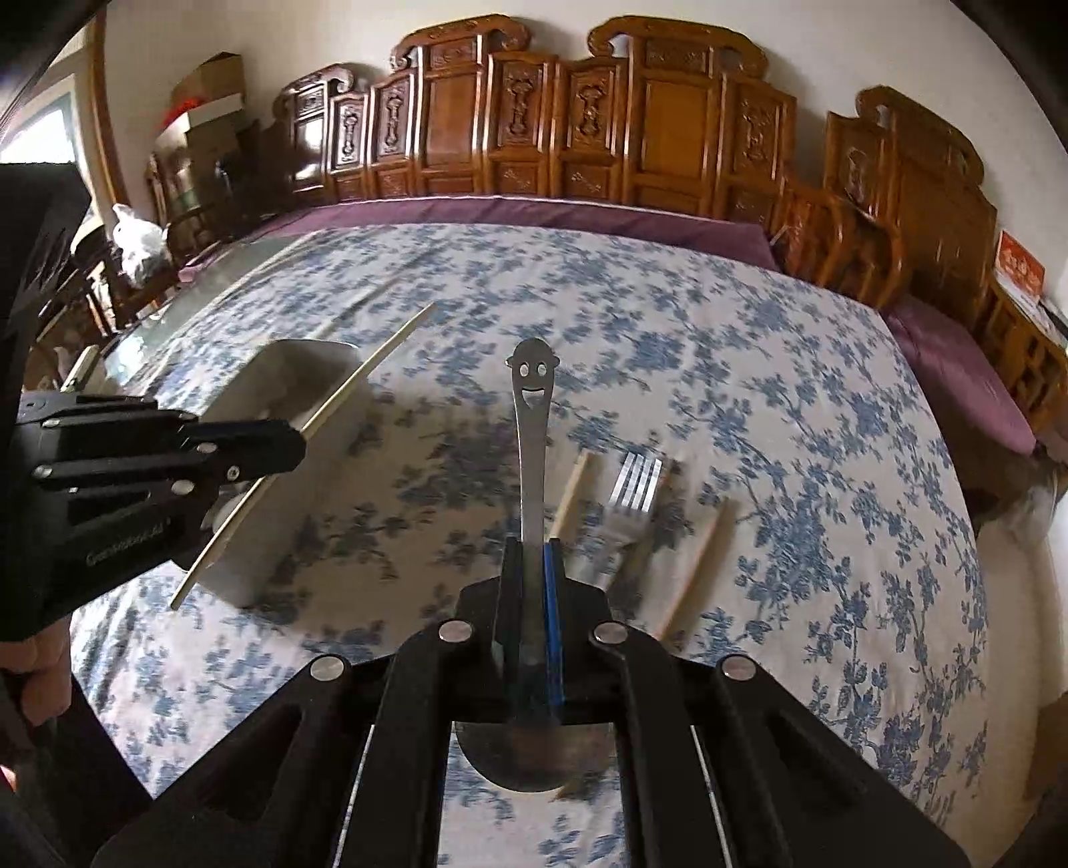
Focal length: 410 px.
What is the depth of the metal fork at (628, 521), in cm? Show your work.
True size ~ 2.8 cm
Endpoints: (605, 514), (647, 528)
Apparent size = sqrt((647 - 605)**2 + (528 - 514)**2) = 44 px
Depth = focal length * true size / apparent size = 410 * 2.8 / 44 = 26.1 cm
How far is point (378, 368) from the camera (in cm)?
35.5
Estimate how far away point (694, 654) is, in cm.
19.0
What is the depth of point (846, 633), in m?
0.181
